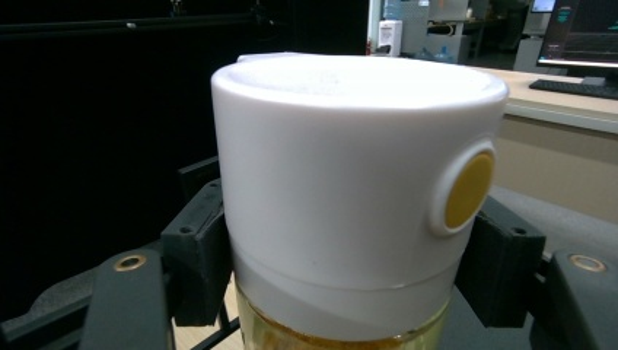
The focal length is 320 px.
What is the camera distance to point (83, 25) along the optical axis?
3.363ft

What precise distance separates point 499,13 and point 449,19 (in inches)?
53.33

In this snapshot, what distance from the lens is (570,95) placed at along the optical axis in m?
1.32

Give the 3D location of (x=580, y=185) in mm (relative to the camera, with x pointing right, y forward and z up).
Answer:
(1093, 1262, -43)

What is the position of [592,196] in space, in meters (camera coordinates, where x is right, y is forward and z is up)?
(1.127, 1.249, -0.083)

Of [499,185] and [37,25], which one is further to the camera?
[499,185]

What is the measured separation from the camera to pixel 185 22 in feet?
3.98

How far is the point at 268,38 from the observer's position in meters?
1.49

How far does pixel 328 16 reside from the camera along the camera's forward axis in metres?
1.28

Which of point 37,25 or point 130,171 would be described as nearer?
point 37,25

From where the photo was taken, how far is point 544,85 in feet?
4.65

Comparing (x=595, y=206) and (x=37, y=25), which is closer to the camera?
(x=37, y=25)

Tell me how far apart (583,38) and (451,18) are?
4.11 m

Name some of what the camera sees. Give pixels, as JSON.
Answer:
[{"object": "jar", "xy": [328, 146]}]

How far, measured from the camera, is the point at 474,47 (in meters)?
5.39

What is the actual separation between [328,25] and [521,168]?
3.419 feet

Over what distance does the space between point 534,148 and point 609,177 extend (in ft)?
0.86

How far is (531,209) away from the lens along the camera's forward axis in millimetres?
1376
